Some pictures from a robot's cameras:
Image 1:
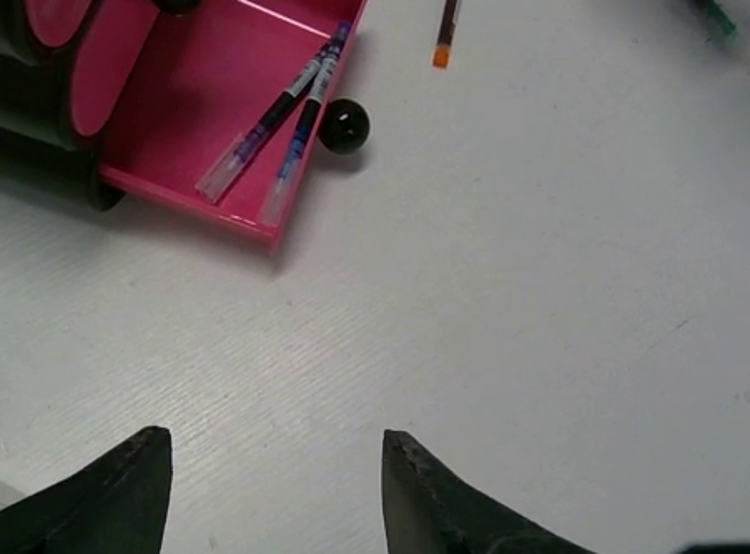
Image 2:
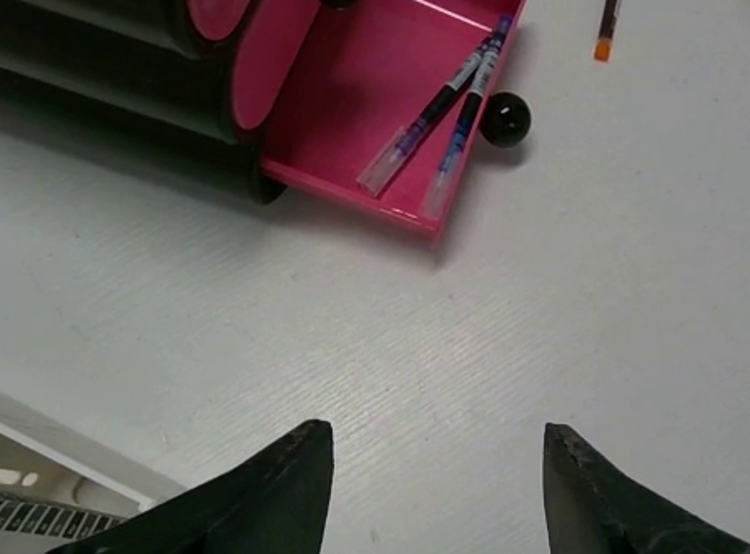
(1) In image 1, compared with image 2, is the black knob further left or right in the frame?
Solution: left
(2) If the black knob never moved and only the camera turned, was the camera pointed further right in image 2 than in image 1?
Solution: no
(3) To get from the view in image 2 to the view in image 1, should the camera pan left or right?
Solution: right
